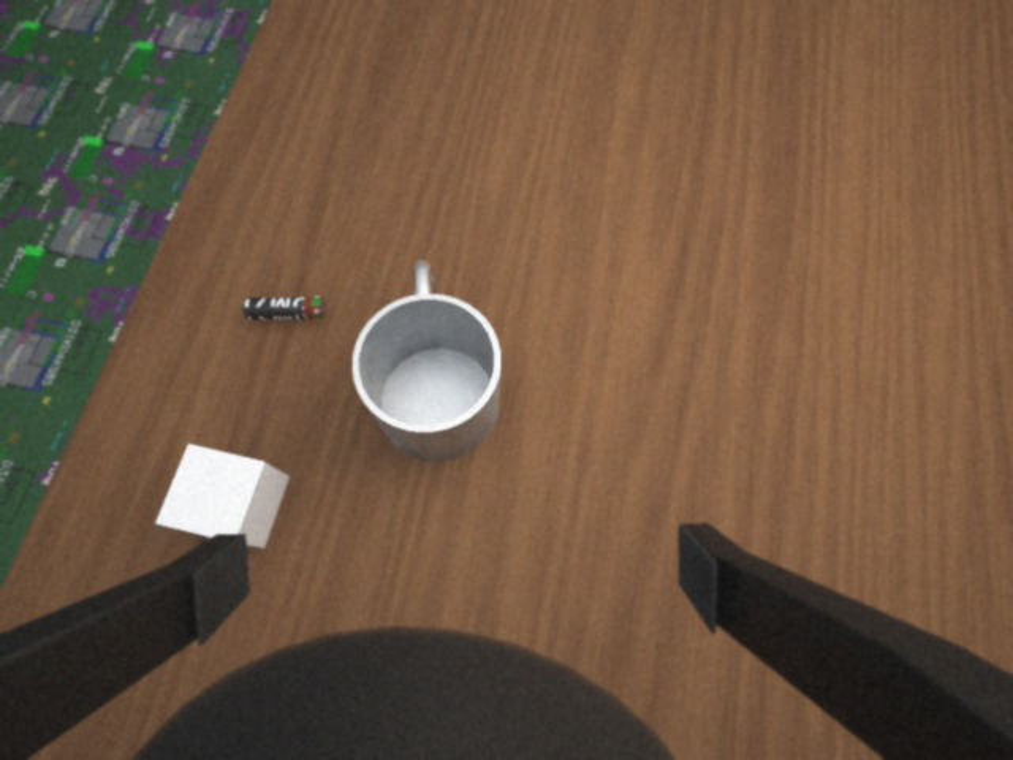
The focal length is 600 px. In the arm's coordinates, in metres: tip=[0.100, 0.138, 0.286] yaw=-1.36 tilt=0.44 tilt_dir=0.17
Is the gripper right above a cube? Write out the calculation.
Cube: at (223, 496)
Spot straight below the gripper: (480, 577)
Gap right in the picture ≈ -0.136 m
Gap up in the picture ≈ 0.042 m
Picture right, in the arm's axes = (cos(yaw), sin(yaw)) = (cos(-1.36), sin(-1.36)) = (0.209, -0.978)
Picture up, in the arm's axes = (-sin(yaw), cos(yaw)) = (0.978, 0.209)
Move = gap right · picture right + gap up · picture up = -0.136 · (0.209, -0.978) + 0.042 · (0.978, 0.209) = (0.013, 0.142) m
Goal = tip + move = (0.100, 0.138) + (0.013, 0.142) = (0.113, 0.280) m
Distance to move = √(0.013² + 0.142²) = 0.143 m
Lined up (within 0.02 m)? 0.143 ≥ 0.02, so no
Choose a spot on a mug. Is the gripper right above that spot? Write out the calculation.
Mug: at (429, 372)
Spot straight below the gripper: (480, 577)
Gap right in the picture ≈ -0.032 m
Gap up in the picture ≈ 0.126 m
Picture right, in the arm's axes = (cos(yaw), sin(yaw)) = (cos(-1.36), sin(-1.36)) = (0.209, -0.978)
Picture up, in the arm's axes = (-sin(yaw), cos(yaw)) = (0.978, 0.209)
Move = gap right · picture right + gap up · picture up = -0.032 · (0.209, -0.978) + 0.126 · (0.978, 0.209) = (0.117, 0.058) m
Goal = tip + move = (0.100, 0.138) + (0.117, 0.058) = (0.217, 0.196) m
Distance to move = √(0.117² + 0.058²) = 0.131 m
Lined up (within 0.02 m)? 0.131 ≥ 0.02, so no
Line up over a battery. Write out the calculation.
Battery: at (284, 307)
Spot straight below the gripper: (480, 577)
Gap right in the picture ≈ -0.127 m
Gap up in the picture ≈ 0.168 m
Picture right, in the arm's axes = (cos(yaw), sin(yaw)) = (cos(-1.36), sin(-1.36)) = (0.209, -0.978)
Picture up, in the arm's axes = (-sin(yaw), cos(yaw)) = (0.978, 0.209)
Move = gap right · picture right + gap up · picture up = -0.127 · (0.209, -0.978) + 0.168 · (0.978, 0.209) = (0.138, 0.159) m
Goal = tip + move = (0.100, 0.138) + (0.138, 0.159) = (0.238, 0.297) m
Distance to move = √(0.138² + 0.159²) = 0.211 m
Already lined up (within 0.02 m)? 0.211 ≥ 0.02, so no
